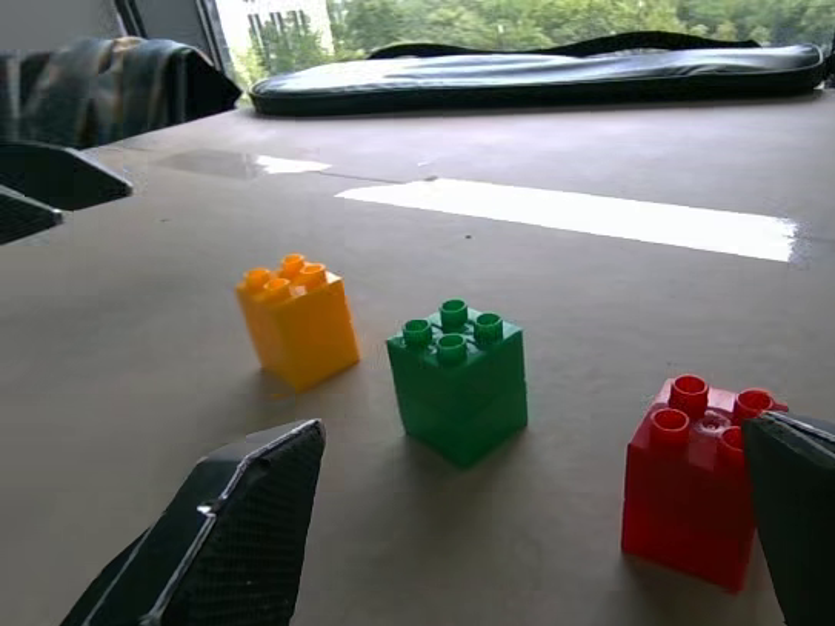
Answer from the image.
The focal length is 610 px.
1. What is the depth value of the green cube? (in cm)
Depth: 17.4 centimetres.
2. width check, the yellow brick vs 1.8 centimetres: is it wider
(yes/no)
Yes
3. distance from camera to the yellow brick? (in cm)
It's about 22.2 centimetres away.
